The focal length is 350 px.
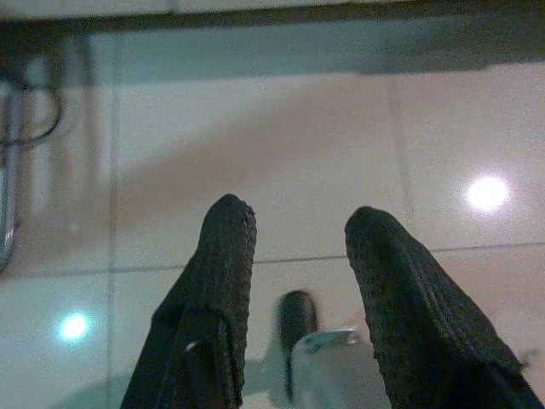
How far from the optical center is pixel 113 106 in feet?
2.254

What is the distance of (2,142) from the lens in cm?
64.2

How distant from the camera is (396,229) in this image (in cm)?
8.1

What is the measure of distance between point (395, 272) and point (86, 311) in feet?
2.215

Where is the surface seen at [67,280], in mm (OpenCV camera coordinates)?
(-375, 139, 622)

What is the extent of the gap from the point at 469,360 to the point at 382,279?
0.023 m

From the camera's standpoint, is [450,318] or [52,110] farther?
[52,110]

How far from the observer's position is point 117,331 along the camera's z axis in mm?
612

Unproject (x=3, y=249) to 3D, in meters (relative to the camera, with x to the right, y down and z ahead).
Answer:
(-0.481, 0.080, 0.611)

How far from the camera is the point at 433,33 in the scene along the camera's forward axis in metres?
0.794

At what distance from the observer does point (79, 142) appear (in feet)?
2.181

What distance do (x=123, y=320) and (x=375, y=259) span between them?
25.16 inches

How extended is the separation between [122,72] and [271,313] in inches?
22.22

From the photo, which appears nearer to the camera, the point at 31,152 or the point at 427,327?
the point at 427,327

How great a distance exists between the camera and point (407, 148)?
0.685 m

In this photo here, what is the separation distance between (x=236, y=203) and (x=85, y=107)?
70.4cm

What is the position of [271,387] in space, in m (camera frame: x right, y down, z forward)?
(-0.007, 0.308, 0.581)

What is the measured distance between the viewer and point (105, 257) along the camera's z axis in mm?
634

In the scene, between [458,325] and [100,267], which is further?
[100,267]

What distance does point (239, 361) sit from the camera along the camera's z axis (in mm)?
72
